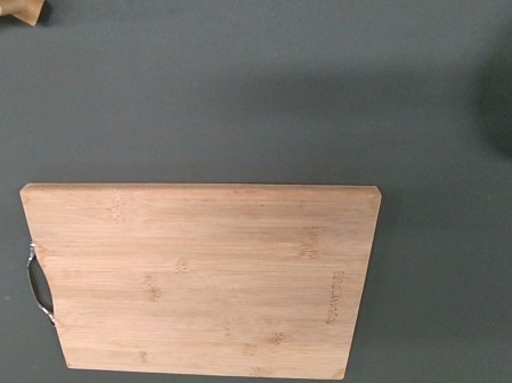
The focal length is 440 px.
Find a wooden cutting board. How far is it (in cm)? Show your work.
Pixel: (235, 280)
Edge pixels: (45, 277), (362, 283)
Apparent size = √((362 − 45)² + (283 − 277)²) = 317 px
True size ≈ 32.5 cm
Distance = focal length × true size ÷ apparent size = 440 × 32.5 ÷ 317 = 45.1 cm
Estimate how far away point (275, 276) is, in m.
0.439
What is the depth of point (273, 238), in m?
0.418
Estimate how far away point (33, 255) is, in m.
0.465
